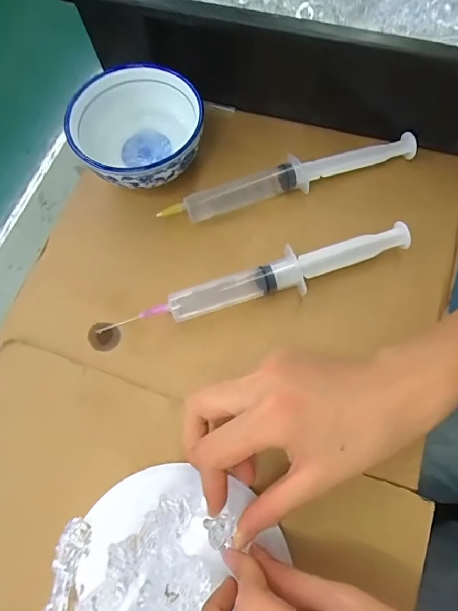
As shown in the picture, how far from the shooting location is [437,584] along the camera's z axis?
1.055ft

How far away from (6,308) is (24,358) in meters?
0.04

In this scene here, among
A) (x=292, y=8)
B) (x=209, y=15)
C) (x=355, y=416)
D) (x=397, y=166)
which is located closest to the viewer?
(x=355, y=416)

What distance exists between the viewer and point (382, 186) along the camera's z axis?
33.5 centimetres

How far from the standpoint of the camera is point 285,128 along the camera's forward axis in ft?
1.22

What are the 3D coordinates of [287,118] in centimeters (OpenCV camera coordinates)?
(5.1, -16.5, 36.9)

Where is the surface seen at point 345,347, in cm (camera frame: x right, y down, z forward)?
(7.7, 2.8, 27.9)

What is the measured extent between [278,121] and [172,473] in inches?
11.84

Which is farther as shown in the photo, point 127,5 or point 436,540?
point 436,540

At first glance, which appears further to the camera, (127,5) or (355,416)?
(127,5)

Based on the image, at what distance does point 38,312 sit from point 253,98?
24.9 cm

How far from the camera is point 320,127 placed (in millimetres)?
365

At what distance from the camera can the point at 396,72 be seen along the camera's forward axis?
0.28m

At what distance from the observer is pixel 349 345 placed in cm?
28.0

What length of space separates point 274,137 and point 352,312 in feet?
0.59

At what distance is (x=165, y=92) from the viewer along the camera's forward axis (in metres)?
0.33

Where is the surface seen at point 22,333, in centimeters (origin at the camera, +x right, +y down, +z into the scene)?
(-14.7, 2.0, 29.9)

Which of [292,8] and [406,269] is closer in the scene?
[406,269]

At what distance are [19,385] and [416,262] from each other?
29.4 centimetres

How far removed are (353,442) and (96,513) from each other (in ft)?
0.49

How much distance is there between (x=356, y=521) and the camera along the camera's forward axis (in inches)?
9.90

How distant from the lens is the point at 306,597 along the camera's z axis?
0.660 feet

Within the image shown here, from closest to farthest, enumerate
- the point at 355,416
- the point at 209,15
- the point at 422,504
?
1. the point at 355,416
2. the point at 422,504
3. the point at 209,15
